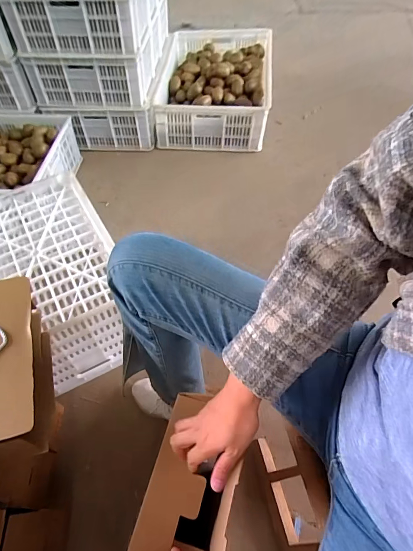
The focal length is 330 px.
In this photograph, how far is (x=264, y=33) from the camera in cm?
148.0

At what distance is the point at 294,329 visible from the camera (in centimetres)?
37.4

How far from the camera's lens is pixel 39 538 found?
0.597 m

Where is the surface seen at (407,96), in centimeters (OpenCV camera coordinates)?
(80.3, -69.7, 160.6)

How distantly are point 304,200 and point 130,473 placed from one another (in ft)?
3.428

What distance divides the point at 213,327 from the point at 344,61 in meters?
1.566

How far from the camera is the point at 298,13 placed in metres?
1.798

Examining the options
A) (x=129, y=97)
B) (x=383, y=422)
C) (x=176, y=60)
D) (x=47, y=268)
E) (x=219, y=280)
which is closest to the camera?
(x=383, y=422)

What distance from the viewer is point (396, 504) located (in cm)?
31.4

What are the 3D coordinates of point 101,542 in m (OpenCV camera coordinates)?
(-0.241, 0.614, 0.649)

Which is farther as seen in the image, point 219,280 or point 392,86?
point 392,86

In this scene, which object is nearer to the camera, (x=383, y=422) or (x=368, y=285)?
(x=383, y=422)

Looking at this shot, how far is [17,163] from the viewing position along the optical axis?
118.6cm

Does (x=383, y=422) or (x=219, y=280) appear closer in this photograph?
(x=383, y=422)

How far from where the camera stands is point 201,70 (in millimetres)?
1429

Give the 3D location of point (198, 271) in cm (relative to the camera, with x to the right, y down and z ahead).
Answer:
(-1.4, 0.0, 46.2)

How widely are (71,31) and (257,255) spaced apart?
0.862 meters

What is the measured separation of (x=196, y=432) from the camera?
1.407 feet

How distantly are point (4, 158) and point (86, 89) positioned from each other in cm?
36.8

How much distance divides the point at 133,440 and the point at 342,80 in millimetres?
1621

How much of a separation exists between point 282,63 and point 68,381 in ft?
4.864

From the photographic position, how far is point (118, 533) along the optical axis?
2.204 ft

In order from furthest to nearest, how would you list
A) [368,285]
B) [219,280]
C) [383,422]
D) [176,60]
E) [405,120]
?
[176,60] → [219,280] → [368,285] → [383,422] → [405,120]
